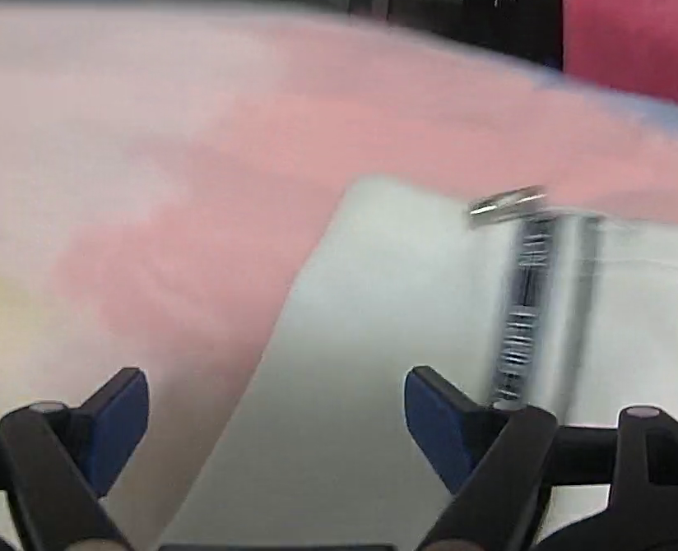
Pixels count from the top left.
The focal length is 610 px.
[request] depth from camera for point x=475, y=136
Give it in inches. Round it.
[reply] Looks like 10 inches.
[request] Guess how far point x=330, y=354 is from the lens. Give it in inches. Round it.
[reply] About 8 inches from the camera.
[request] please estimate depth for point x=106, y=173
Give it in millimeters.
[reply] 231 millimeters.
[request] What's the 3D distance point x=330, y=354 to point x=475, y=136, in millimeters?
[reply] Somewhere around 118 millimeters.
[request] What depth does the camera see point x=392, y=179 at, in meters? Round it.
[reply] That's 0.24 meters.
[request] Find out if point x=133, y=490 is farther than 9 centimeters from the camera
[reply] yes
